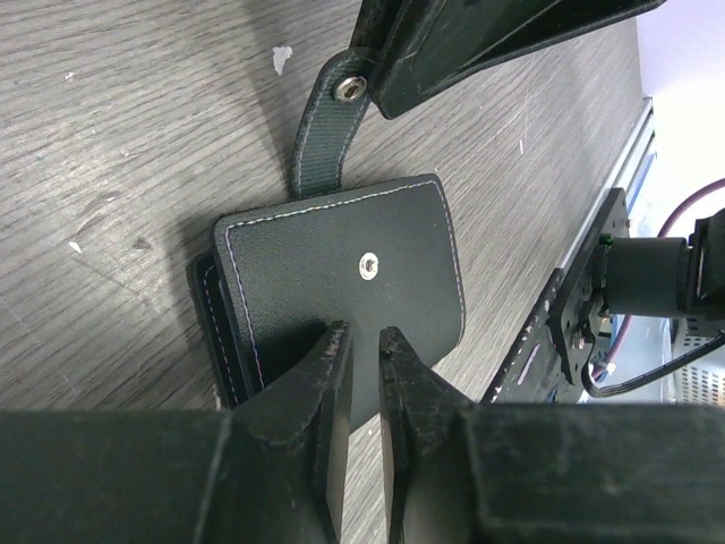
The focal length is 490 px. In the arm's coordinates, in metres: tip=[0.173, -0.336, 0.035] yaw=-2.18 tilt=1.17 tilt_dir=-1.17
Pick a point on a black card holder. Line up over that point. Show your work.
Black card holder: pixel (282, 282)
Spot straight below the gripper: (311, 329)
Offset right in the image ≈ -0.026 m
Offset up in the image ≈ 0.015 m
Image right, in the arm's axes = (cos(yaw), sin(yaw)) = (cos(-2.18), sin(-2.18)) = (-0.572, -0.820)
Image up, in the arm's axes = (-sin(yaw), cos(yaw)) = (0.820, -0.572)
Move = offset right · image right + offset up · image up = -0.026 · (-0.572, -0.820) + 0.015 · (0.820, -0.572) = (0.027, 0.013) m
New position = tip + move = (0.173, -0.336) + (0.027, 0.013) = (0.200, -0.323) m
Length of the move = √(0.027² + 0.013²) = 0.030 m
Lined up already (within 0.02 m)? 0.030 ≥ 0.02, so no
